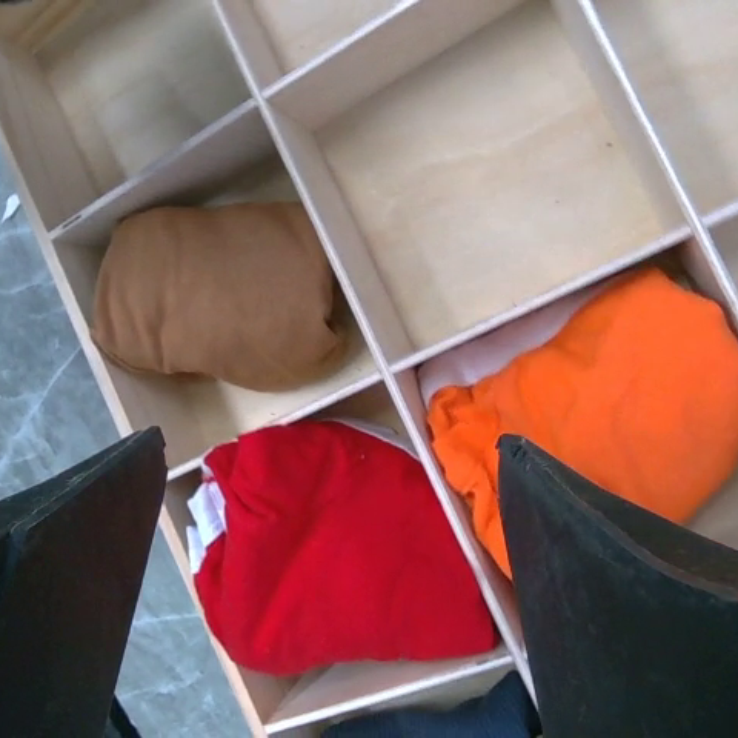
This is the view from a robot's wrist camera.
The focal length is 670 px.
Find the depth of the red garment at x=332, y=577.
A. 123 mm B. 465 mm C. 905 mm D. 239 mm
D
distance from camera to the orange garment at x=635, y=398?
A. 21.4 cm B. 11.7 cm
A
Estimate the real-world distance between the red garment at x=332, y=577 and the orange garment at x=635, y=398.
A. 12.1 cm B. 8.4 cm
A
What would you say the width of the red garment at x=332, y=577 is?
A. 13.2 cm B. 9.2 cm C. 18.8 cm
B
